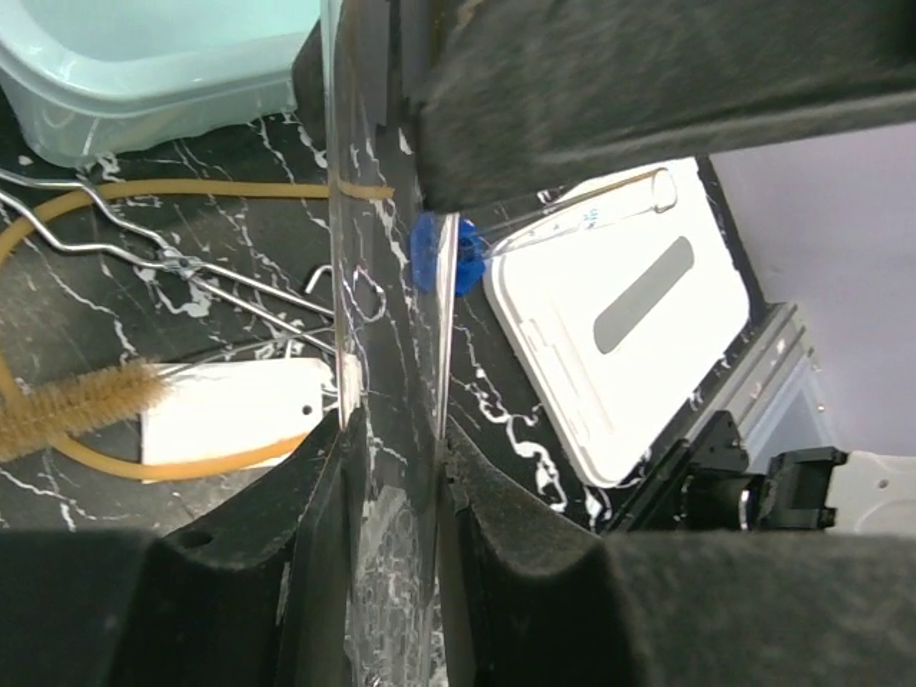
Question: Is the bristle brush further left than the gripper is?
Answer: yep

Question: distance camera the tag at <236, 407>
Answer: roughly 331 mm

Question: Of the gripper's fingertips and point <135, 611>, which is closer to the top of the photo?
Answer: the gripper's fingertips

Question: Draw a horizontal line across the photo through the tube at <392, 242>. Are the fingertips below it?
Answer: yep

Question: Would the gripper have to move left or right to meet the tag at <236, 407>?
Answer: left

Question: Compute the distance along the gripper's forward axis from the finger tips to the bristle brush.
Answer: roughly 76 mm

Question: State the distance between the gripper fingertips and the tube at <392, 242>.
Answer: roughly 67 mm

